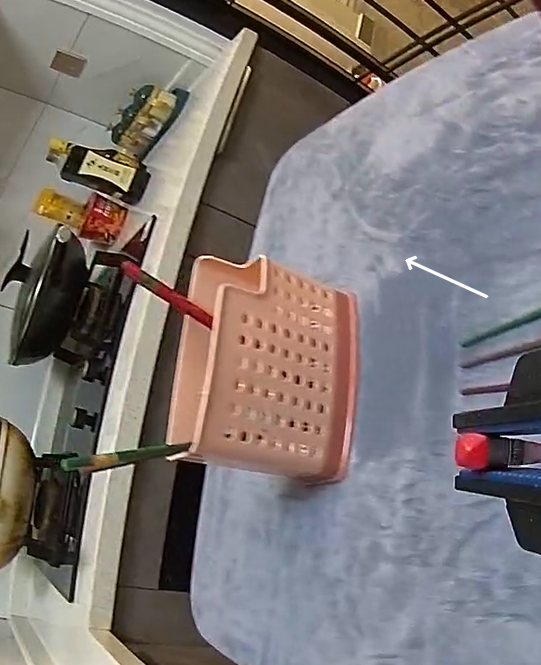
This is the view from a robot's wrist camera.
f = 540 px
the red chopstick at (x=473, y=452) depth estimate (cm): 10.8
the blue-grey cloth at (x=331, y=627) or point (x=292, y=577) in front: blue-grey cloth at (x=331, y=627)
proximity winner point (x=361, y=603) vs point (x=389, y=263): point (x=361, y=603)
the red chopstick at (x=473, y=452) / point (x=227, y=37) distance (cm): 137.6
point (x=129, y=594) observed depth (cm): 78.0
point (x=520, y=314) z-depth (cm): 35.4
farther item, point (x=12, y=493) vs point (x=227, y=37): point (x=227, y=37)
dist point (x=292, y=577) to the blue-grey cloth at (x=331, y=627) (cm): 7.4
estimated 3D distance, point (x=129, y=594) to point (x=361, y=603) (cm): 54.4
